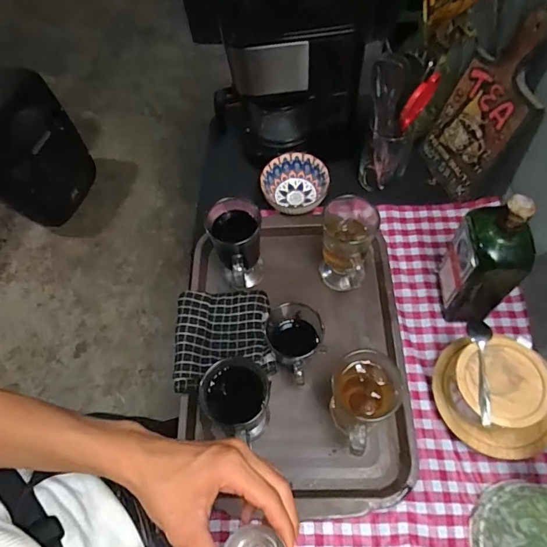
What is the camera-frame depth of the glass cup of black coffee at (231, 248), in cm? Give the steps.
Edge pixels: (233, 197), (233, 288)
Physical size across the line of sight ~ 13.3 cm
Size in the image = 288 - 197 = 91 px
Focal length ~ 440 px
Depth = focal length * physical size / size in the image = 440 * 13.3 / 91 = 64.3 cm
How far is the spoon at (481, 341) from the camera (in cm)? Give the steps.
Edge pixels: (475, 321), (491, 424)
Physical size across the line of sight ~ 11.8 cm
Size in the image = sqrt((491 - 475)**2 + (424 - 321)**2) = 104 px
Depth = focal length * physical size / size in the image = 440 * 11.8 / 104 = 49.9 cm
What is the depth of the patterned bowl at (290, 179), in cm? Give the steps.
Edge pixels: (259, 182), (330, 182)
Physical size across the line of sight ~ 11.7 cm
Size in the image = 330 - 259 = 71 px
Depth = focal length * physical size / size in the image = 440 * 11.7 / 71 = 72.5 cm
